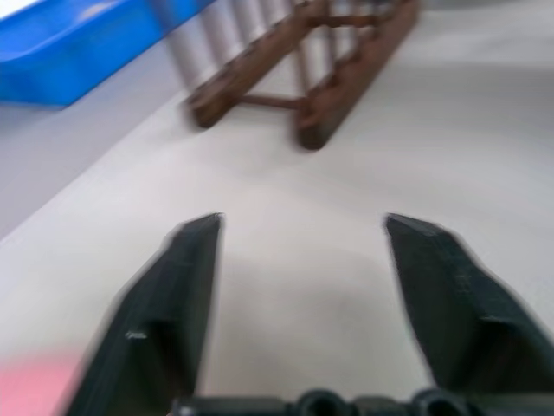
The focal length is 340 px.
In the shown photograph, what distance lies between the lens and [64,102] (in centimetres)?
38.7

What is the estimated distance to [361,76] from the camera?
242mm

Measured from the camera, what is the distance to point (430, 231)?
82 mm

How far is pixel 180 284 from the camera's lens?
0.07m

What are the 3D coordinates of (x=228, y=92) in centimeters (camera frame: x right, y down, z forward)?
(-3.8, -9.5, 27.3)

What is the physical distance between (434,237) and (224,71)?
25.9cm

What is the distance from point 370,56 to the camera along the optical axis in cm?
25.1

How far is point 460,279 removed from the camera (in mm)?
68

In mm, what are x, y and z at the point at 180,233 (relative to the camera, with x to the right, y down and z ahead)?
(-24, 6, 84)

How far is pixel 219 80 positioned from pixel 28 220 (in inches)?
7.23

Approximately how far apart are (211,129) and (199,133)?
0.034ft

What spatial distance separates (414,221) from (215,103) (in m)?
0.21

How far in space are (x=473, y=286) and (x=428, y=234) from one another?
1.7 cm

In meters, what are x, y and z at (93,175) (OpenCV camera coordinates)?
(-0.149, -0.028, 0.274)

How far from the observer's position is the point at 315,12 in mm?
308

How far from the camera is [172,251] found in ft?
0.25

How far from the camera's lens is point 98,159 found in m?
0.29
